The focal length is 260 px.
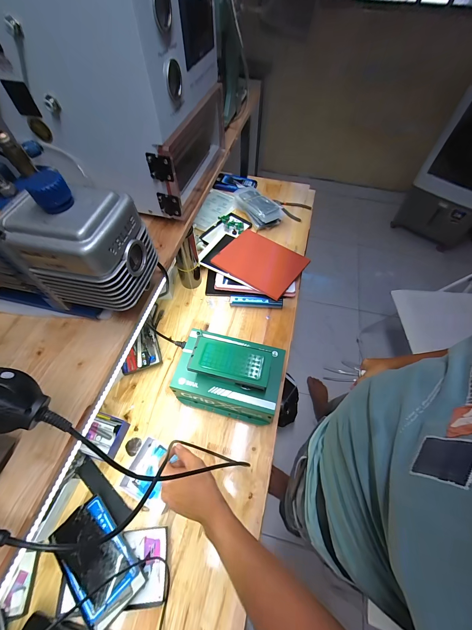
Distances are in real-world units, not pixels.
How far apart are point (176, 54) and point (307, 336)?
1237 mm

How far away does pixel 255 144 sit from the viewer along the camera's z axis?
1.170m

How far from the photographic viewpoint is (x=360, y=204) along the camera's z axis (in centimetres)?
171.4

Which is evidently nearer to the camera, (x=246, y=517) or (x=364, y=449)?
(x=364, y=449)

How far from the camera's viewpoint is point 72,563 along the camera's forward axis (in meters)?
0.446

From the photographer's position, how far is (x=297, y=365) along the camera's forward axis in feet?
4.386

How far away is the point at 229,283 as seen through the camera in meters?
0.776

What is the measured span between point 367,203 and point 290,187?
0.933 meters

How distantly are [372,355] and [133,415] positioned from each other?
126.3 centimetres

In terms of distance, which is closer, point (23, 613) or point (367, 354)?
point (23, 613)

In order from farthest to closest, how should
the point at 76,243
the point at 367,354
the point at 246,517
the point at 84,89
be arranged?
the point at 367,354 → the point at 246,517 → the point at 84,89 → the point at 76,243

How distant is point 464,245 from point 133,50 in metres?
1.944

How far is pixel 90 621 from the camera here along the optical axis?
0.417m

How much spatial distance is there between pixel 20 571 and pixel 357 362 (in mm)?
1375

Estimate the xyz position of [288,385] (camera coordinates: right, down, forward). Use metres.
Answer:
(0.226, 0.303, 1.132)

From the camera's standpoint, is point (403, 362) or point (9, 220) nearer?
point (9, 220)

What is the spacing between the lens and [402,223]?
1619mm

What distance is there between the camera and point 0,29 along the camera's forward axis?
310 millimetres

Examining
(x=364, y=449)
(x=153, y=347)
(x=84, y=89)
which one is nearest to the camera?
(x=364, y=449)

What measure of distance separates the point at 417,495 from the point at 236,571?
0.268m

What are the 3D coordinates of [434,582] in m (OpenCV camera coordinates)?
(0.118, 0.158, 0.155)

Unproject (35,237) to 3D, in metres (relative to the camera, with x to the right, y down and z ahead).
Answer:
(-0.210, -0.081, 0.275)

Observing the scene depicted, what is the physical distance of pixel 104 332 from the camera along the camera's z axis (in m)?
0.389
